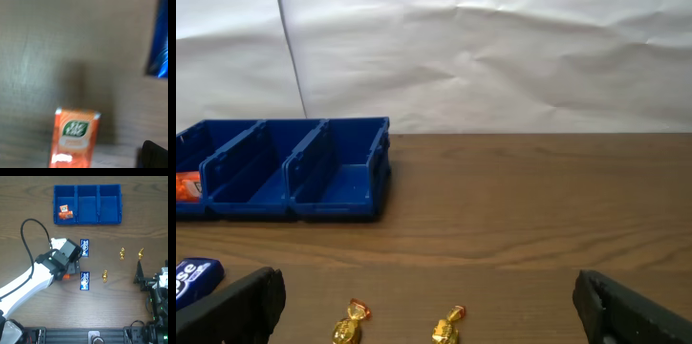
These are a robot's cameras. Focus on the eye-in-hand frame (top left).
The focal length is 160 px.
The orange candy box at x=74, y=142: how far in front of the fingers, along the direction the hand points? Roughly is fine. 3 centimeters
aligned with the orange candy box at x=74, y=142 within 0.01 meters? No
